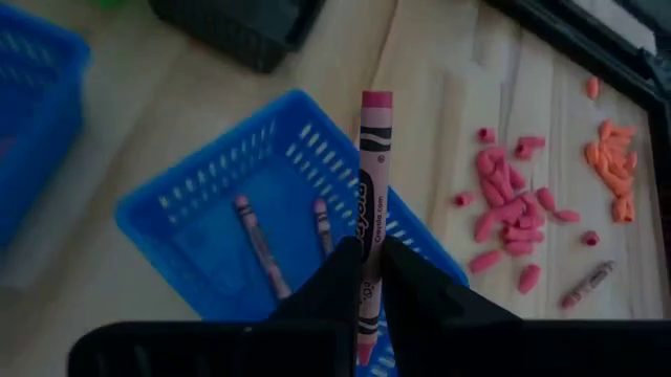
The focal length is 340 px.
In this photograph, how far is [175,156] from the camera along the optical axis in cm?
21.1

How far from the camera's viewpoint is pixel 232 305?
19.6 cm

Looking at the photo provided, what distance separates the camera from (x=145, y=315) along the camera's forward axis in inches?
7.15

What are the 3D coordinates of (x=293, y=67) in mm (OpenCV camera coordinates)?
(-36, -95, 263)

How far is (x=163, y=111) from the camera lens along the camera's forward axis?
216mm

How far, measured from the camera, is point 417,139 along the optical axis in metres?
0.290

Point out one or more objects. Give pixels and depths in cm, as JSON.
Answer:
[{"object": "pink crayon", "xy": [369, 214], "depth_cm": 9.8}, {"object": "tray", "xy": [229, 262], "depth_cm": 20.3}]

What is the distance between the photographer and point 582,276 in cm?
32.0

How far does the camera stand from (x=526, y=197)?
11.99 inches

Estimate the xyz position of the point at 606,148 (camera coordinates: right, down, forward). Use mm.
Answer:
(305, -49, 385)

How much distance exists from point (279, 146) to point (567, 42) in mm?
397

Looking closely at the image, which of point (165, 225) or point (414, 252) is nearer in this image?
point (414, 252)

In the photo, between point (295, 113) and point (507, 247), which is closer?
point (295, 113)

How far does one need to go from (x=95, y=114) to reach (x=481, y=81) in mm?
329

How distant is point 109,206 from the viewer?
0.622ft

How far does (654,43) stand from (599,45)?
0.551 ft

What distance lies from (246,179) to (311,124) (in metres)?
0.058

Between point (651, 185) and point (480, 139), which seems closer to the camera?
point (480, 139)
